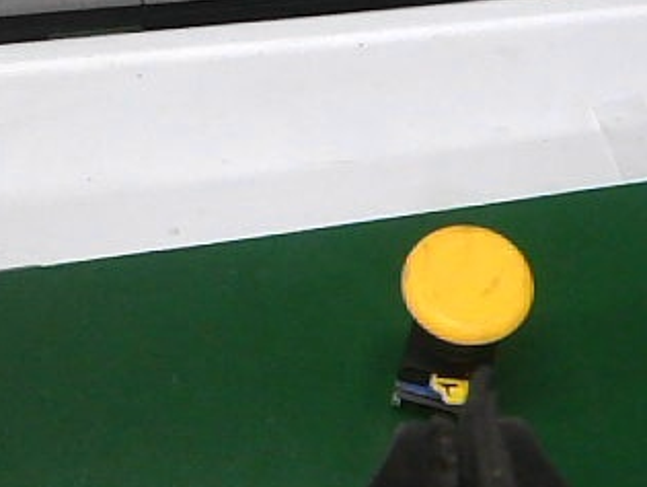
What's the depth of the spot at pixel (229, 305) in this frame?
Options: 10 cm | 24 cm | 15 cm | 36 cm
36 cm
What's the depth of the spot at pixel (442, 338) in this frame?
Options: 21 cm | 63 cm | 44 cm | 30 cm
30 cm
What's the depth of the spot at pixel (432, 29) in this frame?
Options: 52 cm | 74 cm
52 cm
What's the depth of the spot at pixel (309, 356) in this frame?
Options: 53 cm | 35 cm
35 cm
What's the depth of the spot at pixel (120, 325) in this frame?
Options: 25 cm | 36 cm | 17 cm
36 cm
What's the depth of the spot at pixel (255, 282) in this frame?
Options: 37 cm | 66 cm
37 cm
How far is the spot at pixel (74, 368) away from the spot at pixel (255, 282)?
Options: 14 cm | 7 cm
7 cm
